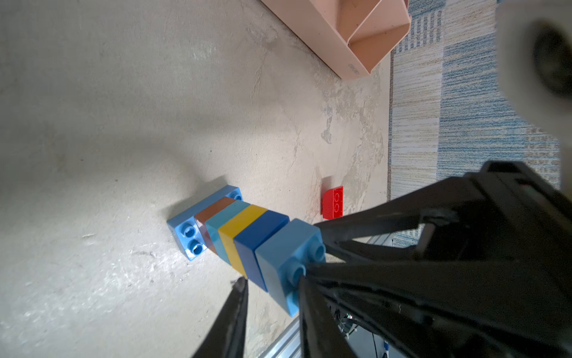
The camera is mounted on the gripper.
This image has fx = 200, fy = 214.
Q: Are my finger tips less than 0.3 m off from the red brick at (332, 203)?
a) No
b) Yes
A: b
Q: Is the gripper's aim off the light blue top brick at (284, 257) by no more than 0.03 m?
a) No
b) Yes
A: b
